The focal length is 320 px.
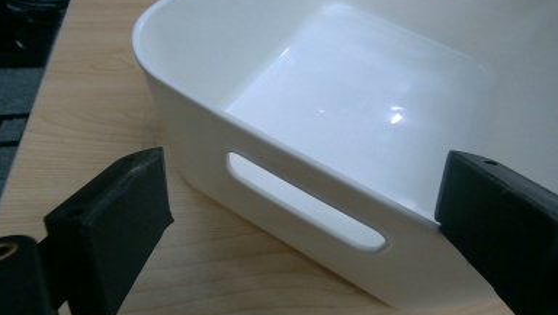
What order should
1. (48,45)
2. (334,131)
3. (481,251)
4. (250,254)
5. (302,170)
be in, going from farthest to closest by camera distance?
(48,45) > (334,131) > (250,254) > (302,170) > (481,251)

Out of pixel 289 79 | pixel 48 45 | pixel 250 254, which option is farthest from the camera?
pixel 48 45

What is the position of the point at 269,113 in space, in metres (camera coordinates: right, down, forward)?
(-0.007, -0.033, 0.236)

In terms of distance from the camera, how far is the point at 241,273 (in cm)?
17.2

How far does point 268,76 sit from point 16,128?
100.7 cm

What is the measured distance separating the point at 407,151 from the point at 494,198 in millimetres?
164

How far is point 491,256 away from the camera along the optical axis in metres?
0.074

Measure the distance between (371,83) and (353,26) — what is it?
2.95 inches

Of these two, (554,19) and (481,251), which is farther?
(554,19)

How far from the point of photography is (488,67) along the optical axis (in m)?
0.286

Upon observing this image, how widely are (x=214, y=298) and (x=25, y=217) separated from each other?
117 mm

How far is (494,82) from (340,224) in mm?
202

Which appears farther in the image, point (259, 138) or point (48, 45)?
point (48, 45)

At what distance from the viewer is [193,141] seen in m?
0.137

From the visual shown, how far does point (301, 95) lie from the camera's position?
250mm

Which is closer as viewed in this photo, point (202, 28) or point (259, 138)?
point (259, 138)

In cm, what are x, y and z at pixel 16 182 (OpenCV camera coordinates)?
(-15.8, 1.5, 18.5)

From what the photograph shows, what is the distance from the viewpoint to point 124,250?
74 mm

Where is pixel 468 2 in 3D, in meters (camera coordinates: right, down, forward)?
(0.165, -0.135, 0.274)

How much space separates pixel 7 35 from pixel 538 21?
138.2cm

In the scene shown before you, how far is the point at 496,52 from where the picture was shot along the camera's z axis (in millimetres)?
281

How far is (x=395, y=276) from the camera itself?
0.444 ft

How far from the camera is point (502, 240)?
0.235ft
